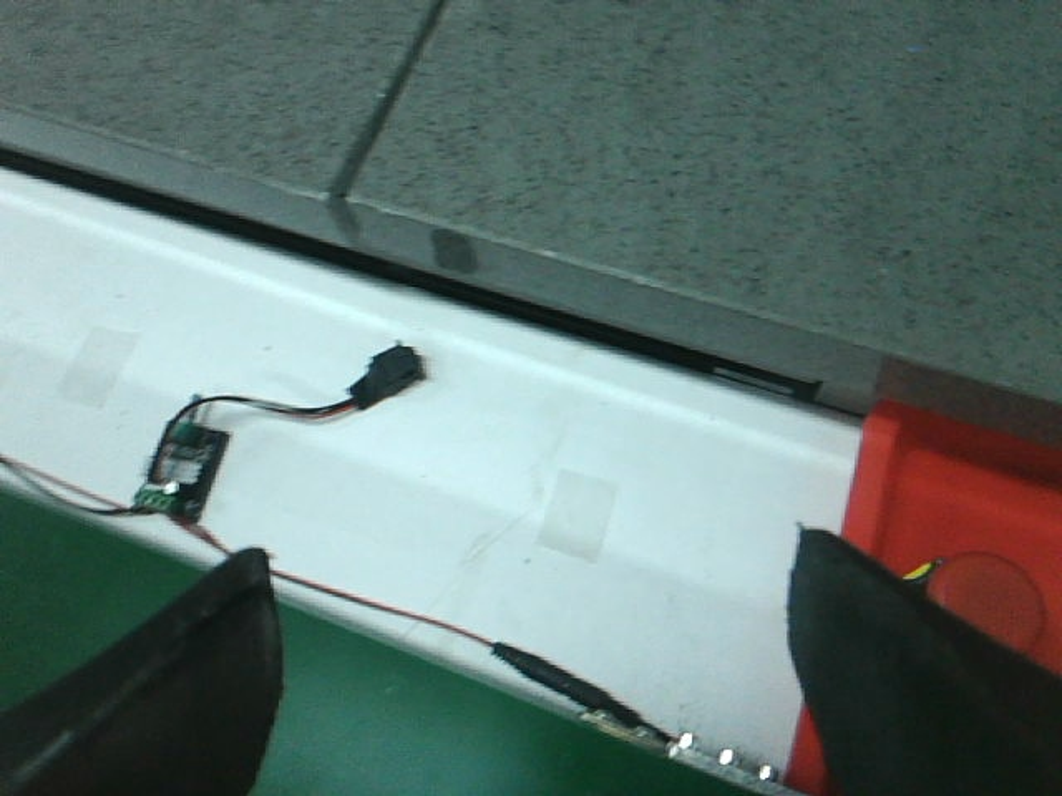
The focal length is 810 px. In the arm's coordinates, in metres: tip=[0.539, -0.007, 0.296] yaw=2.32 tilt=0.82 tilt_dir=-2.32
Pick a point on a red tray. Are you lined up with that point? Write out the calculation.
Red tray: pixel (946, 488)
Where the gripper would land if it went straight down: (588, 713)
Offset right in the image ≈ 0.167 m
Offset up in the image ≈ 0.099 m
Image right, in the arm's axes = (cos(yaw), sin(yaw)) = (cos(2.32), sin(2.32)) = (-0.681, 0.732)
Image up, in the arm's axes = (-sin(yaw), cos(yaw)) = (-0.732, -0.681)
Move = offset right · image right + offset up · image up = 0.167 · (-0.681, 0.732) + 0.099 · (-0.732, -0.681) = (-0.186, 0.055) m
New position = tip + move = (0.539, -0.007) + (-0.186, 0.055) = (0.353, 0.048) m
Distance to move = √((-0.186)² + 0.055²) = 0.194 m
Lined up (within 0.02 m)? 0.194 ≥ 0.02, so no
